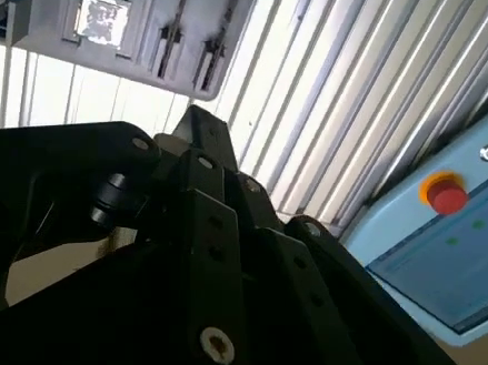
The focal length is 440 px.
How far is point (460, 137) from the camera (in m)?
0.367
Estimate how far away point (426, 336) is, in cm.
8.8
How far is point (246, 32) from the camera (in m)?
0.350
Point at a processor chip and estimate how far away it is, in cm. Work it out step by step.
Pixel: (101, 20)
Edge pixels: (78, 12), (126, 26)
Span in pixels = √((126 - 78)² + (26 - 12)²) = 50 px
Real span ≈ 3.7 cm
Depth = focal length · real span / span in pixels = 440 · 3.7 / 50 = 32.6 cm
